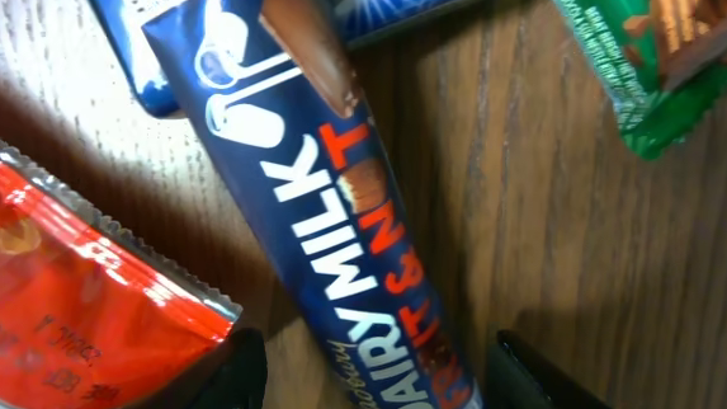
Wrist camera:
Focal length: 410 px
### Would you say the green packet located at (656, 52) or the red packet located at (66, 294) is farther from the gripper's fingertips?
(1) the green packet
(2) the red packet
(1)

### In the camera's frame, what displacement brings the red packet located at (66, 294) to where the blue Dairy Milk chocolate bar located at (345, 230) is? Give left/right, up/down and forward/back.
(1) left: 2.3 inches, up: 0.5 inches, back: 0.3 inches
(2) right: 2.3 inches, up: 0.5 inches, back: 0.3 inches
(2)

